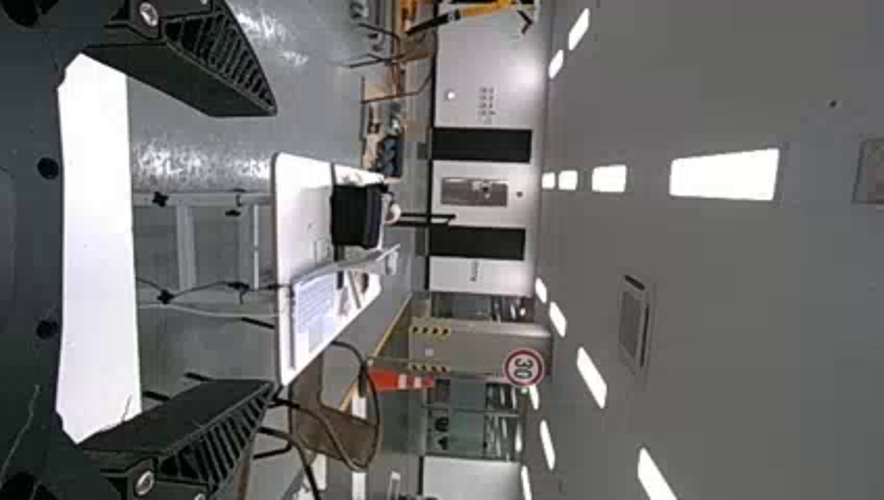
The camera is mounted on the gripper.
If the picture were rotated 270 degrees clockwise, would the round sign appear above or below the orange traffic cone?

Above.

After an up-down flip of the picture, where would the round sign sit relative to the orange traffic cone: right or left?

Right.

